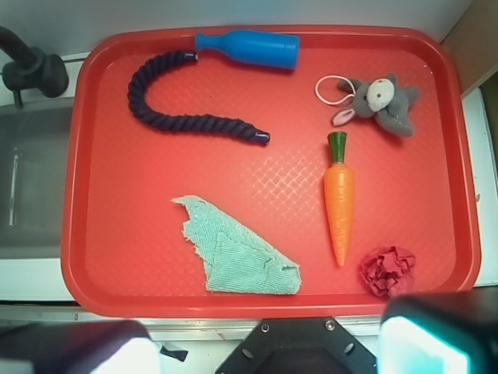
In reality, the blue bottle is 33 millimetres wide.
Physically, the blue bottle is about 109 millimetres in length.
